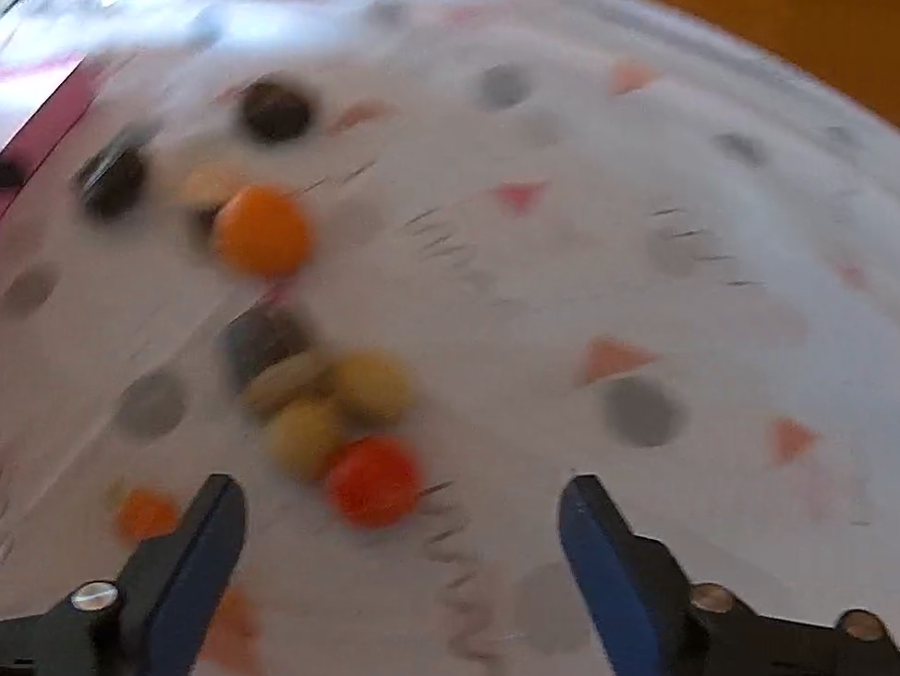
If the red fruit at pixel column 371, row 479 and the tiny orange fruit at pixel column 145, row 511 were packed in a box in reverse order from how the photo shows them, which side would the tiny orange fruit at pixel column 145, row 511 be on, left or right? right
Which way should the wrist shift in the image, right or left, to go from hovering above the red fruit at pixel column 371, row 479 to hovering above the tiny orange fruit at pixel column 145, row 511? left
